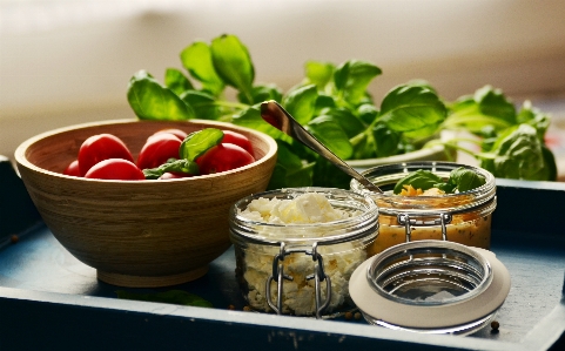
Tell me the distance from the camera to the glass jar with yellow filling at pixel (430, 207). Roughly is fine. -> Close to 840 millimeters.
What size is the white rubber seal along its longest edge? Roughly is fine. -> Around 88 millimeters, longest side.
Is the glass jar with white cheese at pixel (301, 248) small enough across to fit a 50 millimeters opening? Yes or no? -> No.
What's the overall length of the glass jar with yellow filling at pixel (430, 207)? Roughly is fine. -> It measures roughly 98 millimeters.
